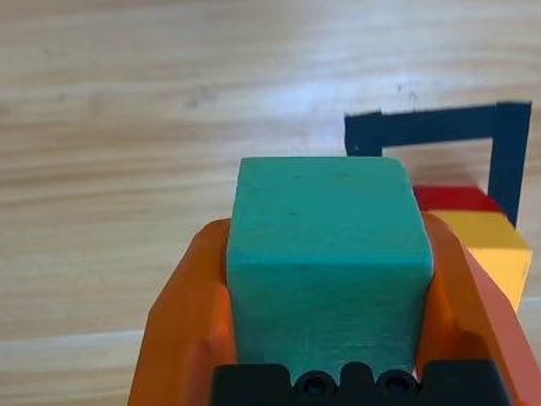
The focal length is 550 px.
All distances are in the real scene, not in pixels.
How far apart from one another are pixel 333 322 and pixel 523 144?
237mm

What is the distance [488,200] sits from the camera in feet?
0.971

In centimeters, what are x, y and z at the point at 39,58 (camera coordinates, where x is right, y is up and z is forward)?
(-11.7, 7.3, 28.1)

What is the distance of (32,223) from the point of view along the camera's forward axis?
0.319m

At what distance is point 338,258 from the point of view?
0.107 metres

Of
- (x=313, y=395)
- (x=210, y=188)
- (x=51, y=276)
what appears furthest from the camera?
(x=51, y=276)

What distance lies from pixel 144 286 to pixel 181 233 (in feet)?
0.144

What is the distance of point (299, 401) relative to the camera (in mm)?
74

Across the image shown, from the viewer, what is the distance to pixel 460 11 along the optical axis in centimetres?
27.5

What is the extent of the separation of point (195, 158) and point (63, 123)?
0.072m

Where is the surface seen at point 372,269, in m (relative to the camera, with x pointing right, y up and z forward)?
(0.020, -0.013, 0.107)

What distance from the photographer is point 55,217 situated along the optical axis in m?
0.318

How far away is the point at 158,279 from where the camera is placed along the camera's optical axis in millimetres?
337

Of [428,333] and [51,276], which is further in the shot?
[51,276]

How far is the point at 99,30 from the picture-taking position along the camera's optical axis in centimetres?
27.6

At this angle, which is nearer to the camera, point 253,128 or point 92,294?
point 253,128

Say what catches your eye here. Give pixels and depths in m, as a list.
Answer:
- red cube (455, 198): 0.297 m
- green cube (325, 252): 0.109 m
- yellow cube (494, 255): 0.242 m

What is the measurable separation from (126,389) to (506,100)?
0.300 m
